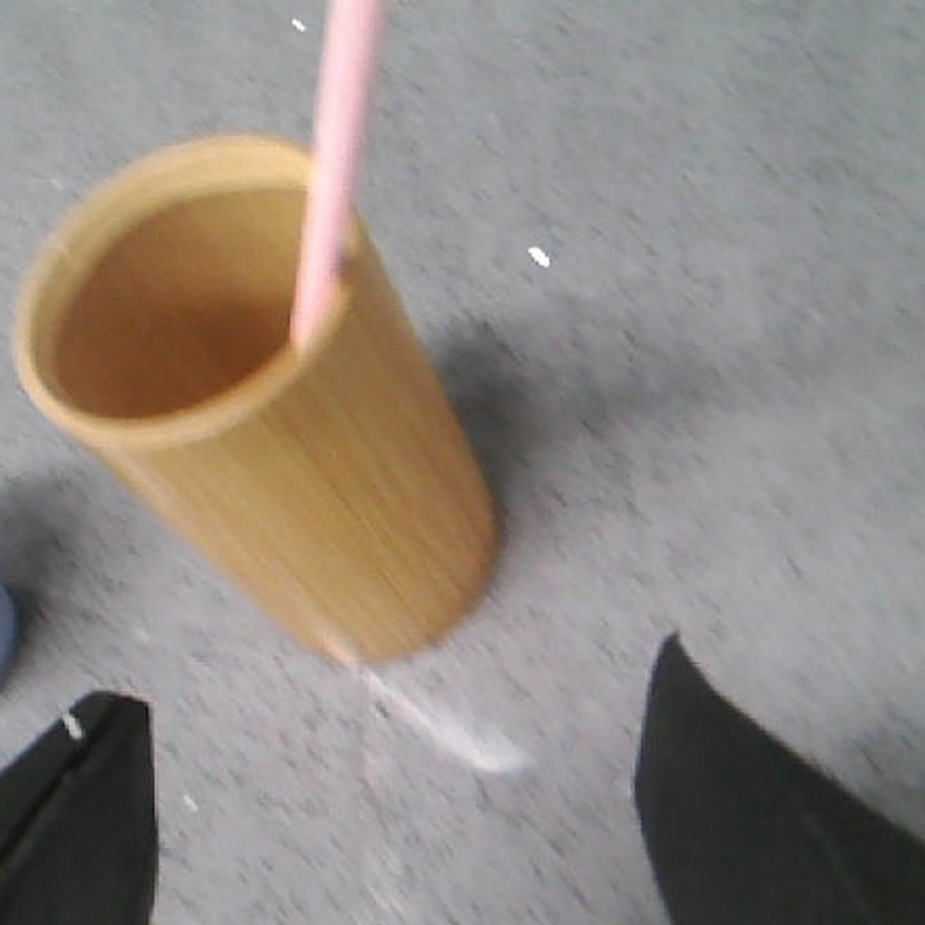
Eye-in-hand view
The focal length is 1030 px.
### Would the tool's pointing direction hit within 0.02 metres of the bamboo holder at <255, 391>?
Nope

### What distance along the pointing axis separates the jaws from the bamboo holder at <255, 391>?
About 0.096 metres

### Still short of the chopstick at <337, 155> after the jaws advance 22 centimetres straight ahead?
Nope

